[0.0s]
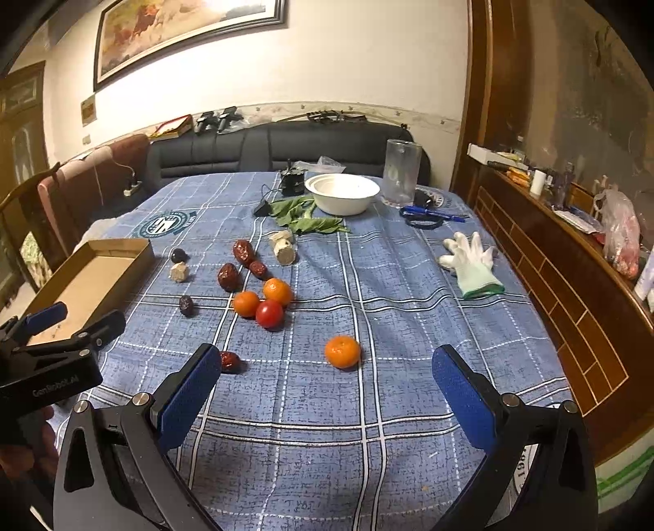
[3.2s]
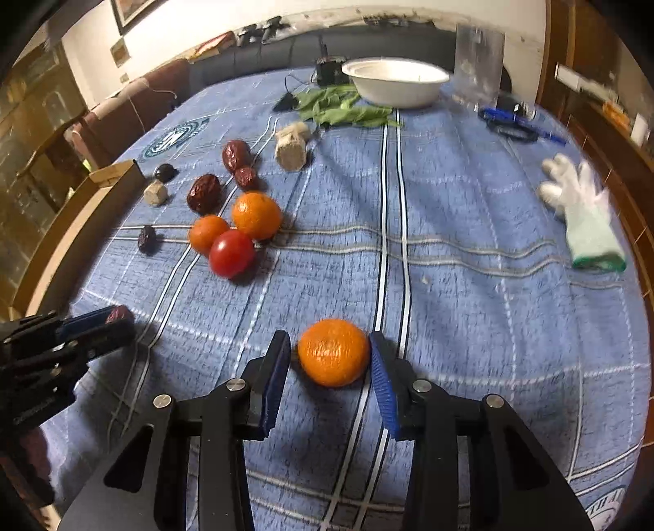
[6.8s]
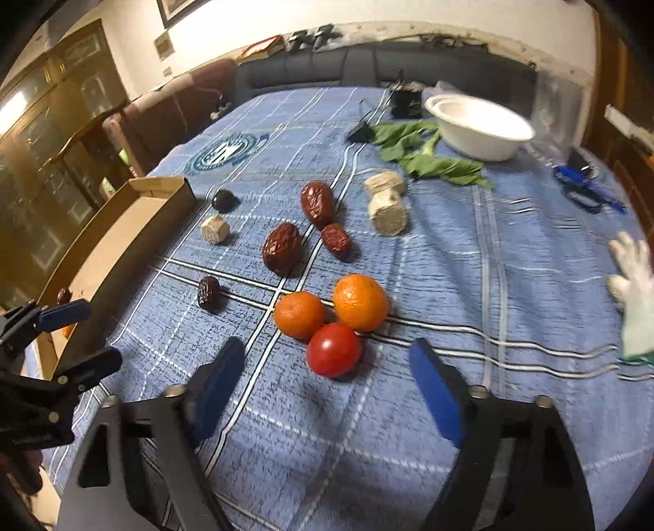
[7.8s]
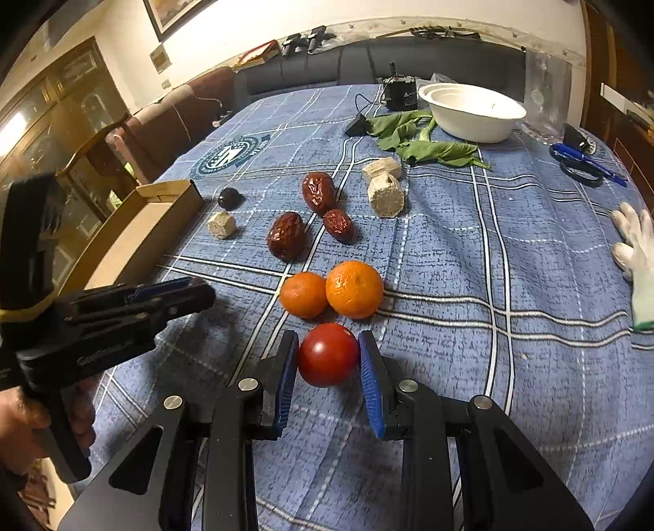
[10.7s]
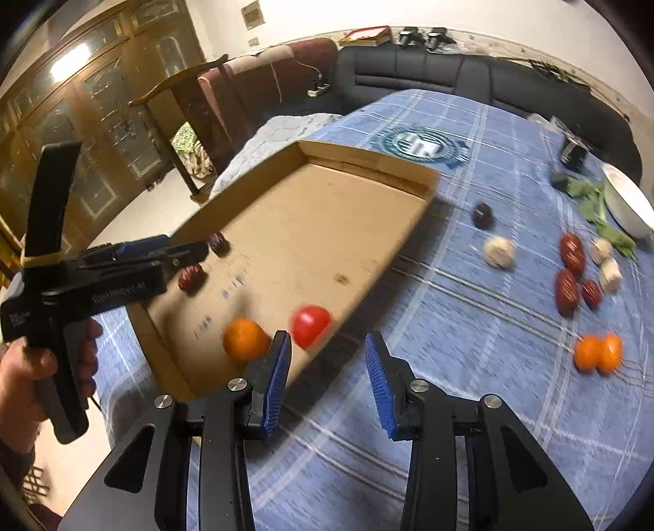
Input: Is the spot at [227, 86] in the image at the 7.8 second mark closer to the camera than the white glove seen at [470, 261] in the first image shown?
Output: No.
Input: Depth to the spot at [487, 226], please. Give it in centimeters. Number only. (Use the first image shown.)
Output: 82.1
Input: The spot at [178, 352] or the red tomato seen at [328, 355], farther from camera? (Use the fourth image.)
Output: spot at [178, 352]
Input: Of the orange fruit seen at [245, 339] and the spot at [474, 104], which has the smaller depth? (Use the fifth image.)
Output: orange fruit seen at [245, 339]
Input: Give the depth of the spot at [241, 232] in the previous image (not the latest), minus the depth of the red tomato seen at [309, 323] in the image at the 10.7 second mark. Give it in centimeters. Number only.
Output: 7.2
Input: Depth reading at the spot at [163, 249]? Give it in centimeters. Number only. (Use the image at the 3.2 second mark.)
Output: 18.6
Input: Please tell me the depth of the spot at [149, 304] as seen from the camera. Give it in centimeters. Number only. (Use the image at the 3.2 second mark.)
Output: 15.6
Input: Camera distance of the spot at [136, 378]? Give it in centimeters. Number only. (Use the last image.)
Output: 17.1
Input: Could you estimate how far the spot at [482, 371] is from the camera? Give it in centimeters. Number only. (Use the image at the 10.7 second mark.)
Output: 14.2
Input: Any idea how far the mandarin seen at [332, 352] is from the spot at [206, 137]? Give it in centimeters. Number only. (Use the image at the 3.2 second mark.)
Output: 35.3
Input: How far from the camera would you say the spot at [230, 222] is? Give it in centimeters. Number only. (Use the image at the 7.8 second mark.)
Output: 22.4
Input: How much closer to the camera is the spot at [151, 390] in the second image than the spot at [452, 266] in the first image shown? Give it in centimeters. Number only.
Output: 21.4
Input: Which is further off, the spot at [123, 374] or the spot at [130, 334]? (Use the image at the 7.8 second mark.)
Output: spot at [123, 374]
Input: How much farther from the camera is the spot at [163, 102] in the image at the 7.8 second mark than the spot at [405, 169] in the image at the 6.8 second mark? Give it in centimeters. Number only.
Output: 77.6
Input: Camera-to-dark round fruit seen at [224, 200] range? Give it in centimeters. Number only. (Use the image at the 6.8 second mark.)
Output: 24.5
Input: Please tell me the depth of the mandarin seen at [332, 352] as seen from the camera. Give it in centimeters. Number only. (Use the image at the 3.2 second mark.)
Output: 10.0
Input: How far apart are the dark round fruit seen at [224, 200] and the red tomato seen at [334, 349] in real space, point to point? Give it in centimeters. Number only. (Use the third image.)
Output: 20.1
